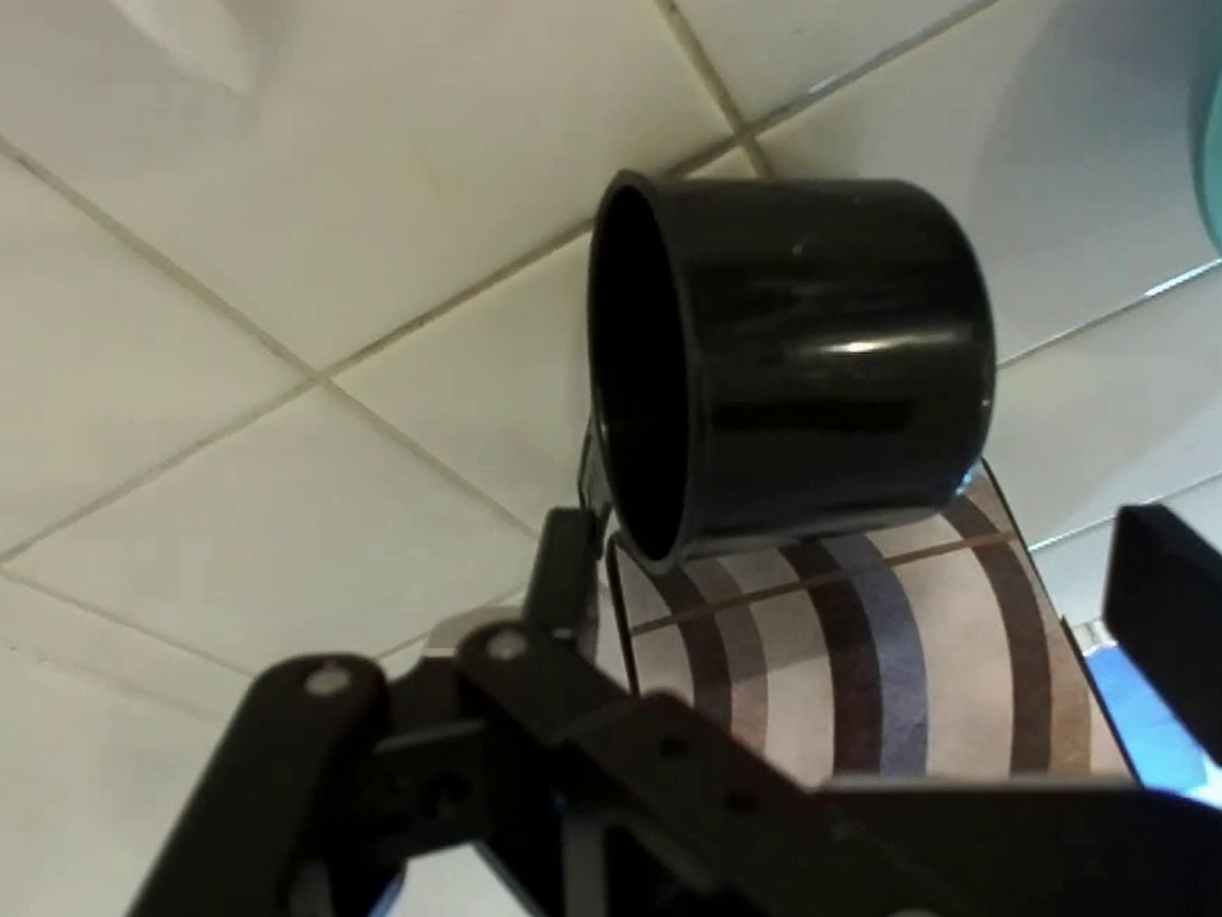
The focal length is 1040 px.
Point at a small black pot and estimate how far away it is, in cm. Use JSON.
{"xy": [811, 357], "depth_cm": 17.3}
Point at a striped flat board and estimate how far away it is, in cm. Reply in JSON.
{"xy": [867, 641], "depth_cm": 27.4}
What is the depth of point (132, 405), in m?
0.242
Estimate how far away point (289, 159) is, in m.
0.198
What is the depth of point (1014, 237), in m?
0.247
